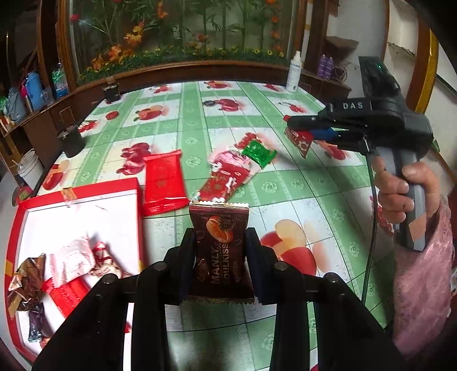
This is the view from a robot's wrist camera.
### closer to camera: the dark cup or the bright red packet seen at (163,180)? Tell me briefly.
The bright red packet is in front.

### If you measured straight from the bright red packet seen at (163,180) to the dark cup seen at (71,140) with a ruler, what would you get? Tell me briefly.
They're about 10.3 inches apart.

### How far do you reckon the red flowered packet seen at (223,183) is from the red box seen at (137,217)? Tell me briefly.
I'd say 4.3 inches.

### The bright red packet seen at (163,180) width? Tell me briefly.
roughly 2.1 inches

